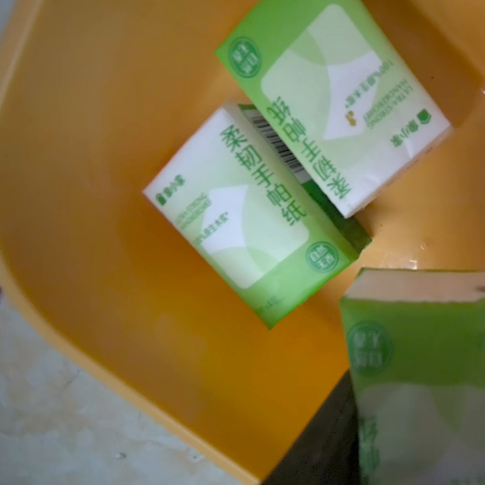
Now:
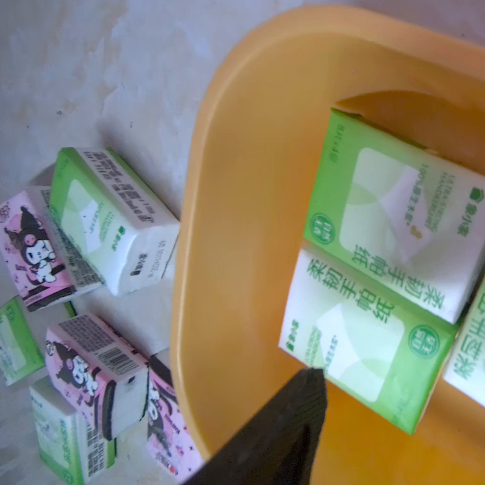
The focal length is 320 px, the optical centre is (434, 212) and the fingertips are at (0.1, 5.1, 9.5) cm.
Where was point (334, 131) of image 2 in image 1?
out of view
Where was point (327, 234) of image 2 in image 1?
[248, 66]
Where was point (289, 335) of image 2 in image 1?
[165, 188]
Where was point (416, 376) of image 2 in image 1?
[299, 283]
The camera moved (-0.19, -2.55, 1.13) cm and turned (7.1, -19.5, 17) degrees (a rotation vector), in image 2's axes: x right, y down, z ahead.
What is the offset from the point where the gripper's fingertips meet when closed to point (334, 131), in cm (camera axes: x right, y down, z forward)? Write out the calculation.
Match in image 1: out of view, so can't triangulate
Estimated depth ~ 12.0 cm
Right of the camera ~ -3.8 cm
Down from the camera ~ -2.8 cm
From the fingertips = (right, down, depth) - fingertips = (-3.8, -2.8, 12.0) - (0.1, 5.1, 9.5) = (-3.9, -7.9, 2.5) cm
If I closed now, would that point be between the fingertips? no
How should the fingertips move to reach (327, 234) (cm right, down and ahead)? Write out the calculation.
Match in image 1: (248, 66)
Lens distortion: small, but non-square pixels can throw off triangulation
Estimated depth ~ 12.9 cm
Right of the camera = (x - centre x) * depth / focal length = (327 - 434) * 12.9 / 320 = -4.3 cm
Down from the camera = (y - centre y) * depth / focal length = (234 - 212) * 12.9 / 320 = 0.9 cm
From the fingertips = (right, down, depth) - fingertips = (-4.3, 0.9, 12.9) - (0.1, 5.1, 9.5) = (-4.4, -4.2, 3.4) cm
If I closed now, would that point be between the fingertips? no
